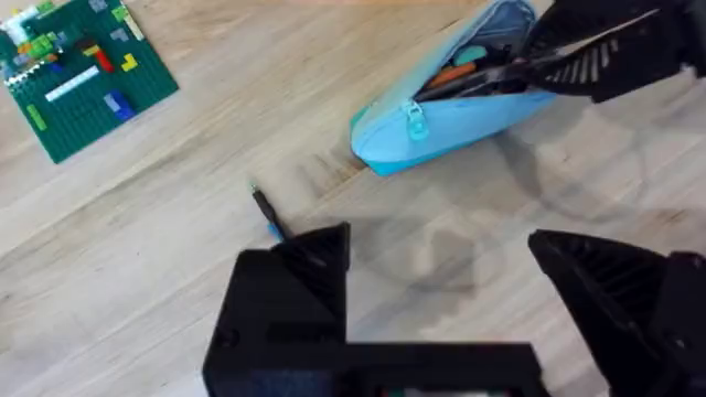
<question>Could you tell me how far apart point (92, 379) and point (607, 139) really are, in inches? Roughly is fine. Number only.</question>
<answer>25</answer>
<question>Which one is less deep in the scene, point (666, 71) or point (607, 139)?</question>
<answer>point (666, 71)</answer>
<question>Tell me the distance between the camera and point (475, 276). Report lengths in inches. Roughly is fine. Number only.</question>
<answer>18</answer>
<question>Compute the depth of point (648, 240) in camera coordinates. Report lengths in inches. Roughly is fine. Number only.</question>
<answer>18</answer>
<question>Estimate how far from the lens point (92, 379) is. Report lengths in inches. Roughly is fine. Number only.</question>
<answer>17</answer>
<question>point (102, 157) further than 10 in from cam</question>
<answer>Yes</answer>
<question>Are the camera and point (128, 132) separated by more than 36 in?</question>
<answer>No</answer>
